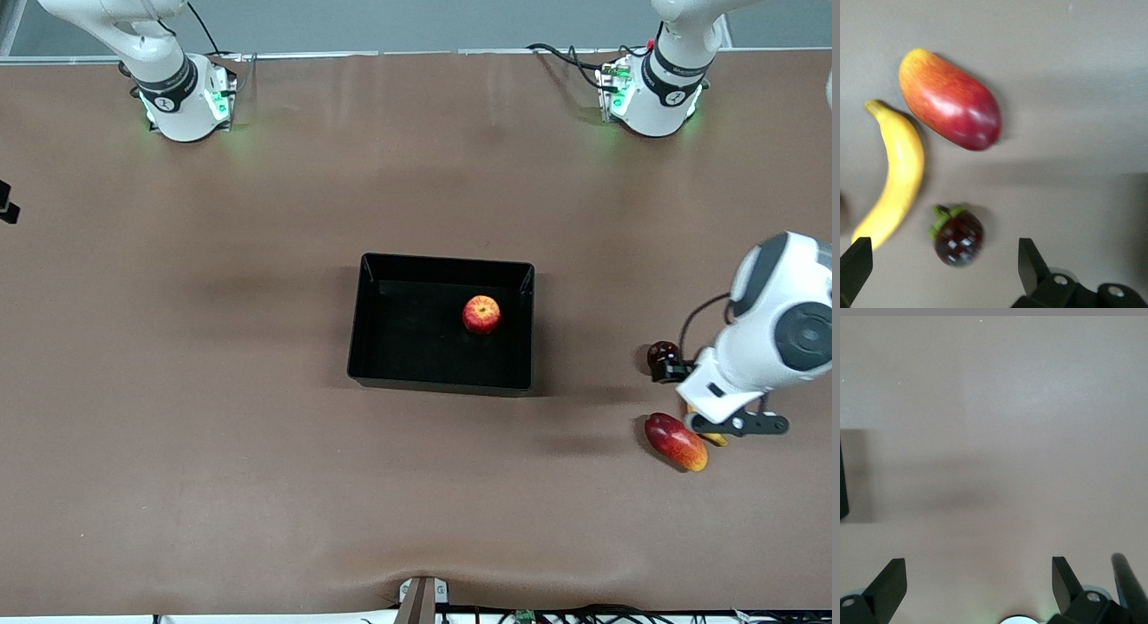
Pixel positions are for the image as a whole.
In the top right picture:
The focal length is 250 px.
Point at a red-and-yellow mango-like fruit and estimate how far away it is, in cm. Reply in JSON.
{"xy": [950, 99], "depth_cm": 22.3}
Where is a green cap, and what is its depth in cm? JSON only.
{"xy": [941, 222], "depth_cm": 28.3}
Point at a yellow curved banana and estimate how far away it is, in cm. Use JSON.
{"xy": [899, 169], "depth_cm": 26.9}
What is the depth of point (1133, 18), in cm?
24.0
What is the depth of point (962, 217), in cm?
27.9
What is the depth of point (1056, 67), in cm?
25.8
